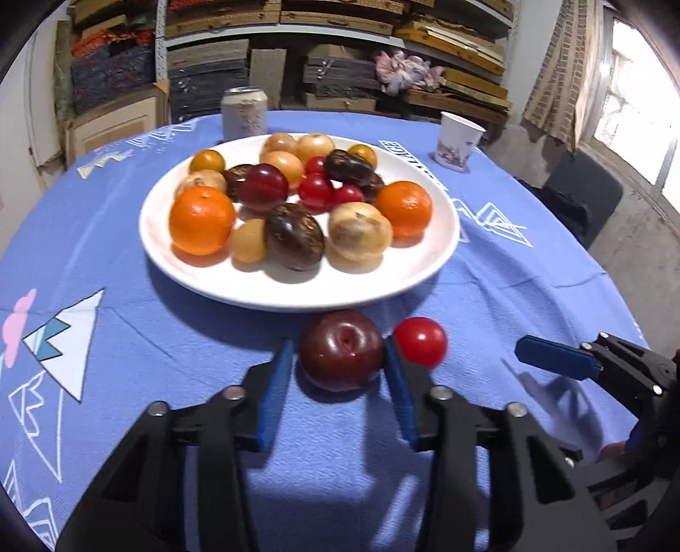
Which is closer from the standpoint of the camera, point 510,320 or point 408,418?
point 408,418

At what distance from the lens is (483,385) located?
0.434 ft

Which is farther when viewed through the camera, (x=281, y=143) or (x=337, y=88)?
(x=337, y=88)

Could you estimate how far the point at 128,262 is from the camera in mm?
163

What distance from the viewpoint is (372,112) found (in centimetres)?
115.2

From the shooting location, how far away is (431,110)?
110.2cm

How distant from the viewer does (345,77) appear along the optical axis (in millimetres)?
993

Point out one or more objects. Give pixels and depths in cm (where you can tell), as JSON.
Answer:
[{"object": "drink can", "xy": [245, 111], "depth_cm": 27.4}, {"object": "dark chair", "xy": [582, 200]}, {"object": "dark red plum", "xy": [340, 349], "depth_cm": 10.7}, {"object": "paper cup", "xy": [459, 142], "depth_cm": 32.3}, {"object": "white plate", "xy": [298, 293]}, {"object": "small red tomato", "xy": [421, 341], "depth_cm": 12.3}]

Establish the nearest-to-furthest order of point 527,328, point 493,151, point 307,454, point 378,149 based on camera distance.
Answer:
point 307,454
point 527,328
point 378,149
point 493,151

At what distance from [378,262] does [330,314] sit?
0.072 metres

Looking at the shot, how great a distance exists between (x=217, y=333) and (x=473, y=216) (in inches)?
10.99

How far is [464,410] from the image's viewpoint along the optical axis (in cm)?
6.7

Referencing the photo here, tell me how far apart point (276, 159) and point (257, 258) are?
10.8 cm

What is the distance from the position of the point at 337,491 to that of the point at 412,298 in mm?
129

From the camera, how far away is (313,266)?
15.7 centimetres

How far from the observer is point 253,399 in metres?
0.077

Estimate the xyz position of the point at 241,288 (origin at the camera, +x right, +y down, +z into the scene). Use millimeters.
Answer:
(-56, 5, 148)

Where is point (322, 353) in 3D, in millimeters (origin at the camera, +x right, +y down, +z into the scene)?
(-5, 31, 106)
